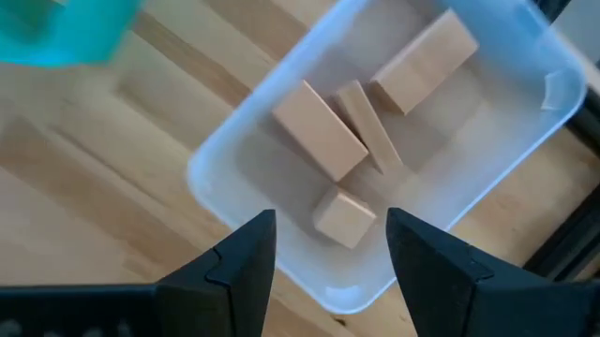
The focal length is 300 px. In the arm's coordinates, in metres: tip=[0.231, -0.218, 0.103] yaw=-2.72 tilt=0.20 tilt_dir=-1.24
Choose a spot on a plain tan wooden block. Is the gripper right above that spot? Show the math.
Plain tan wooden block: pixel (305, 115)
Spot straight below the gripper: (317, 168)
Gap right in the image ≈ -0.010 m
Gap up in the image ≈ 0.039 m
Image right, in the arm's axes = (cos(yaw), sin(yaw)) = (cos(-2.72), sin(-2.72)) = (-0.912, -0.409)
Image up, in the arm's axes = (-sin(yaw), cos(yaw)) = (0.409, -0.912)
Move = gap right × image right + gap up × image up = -0.010 × (-0.912, -0.409) + 0.039 × (0.409, -0.912) = (0.025, -0.031) m
Goal = tip + move = (0.231, -0.218) + (0.025, -0.031) = (0.256, -0.249) m
Distance to move = √(0.025² + (-0.031)²) = 0.040 m
Lined up (within 0.02 m)? 0.040 ≥ 0.02, so no
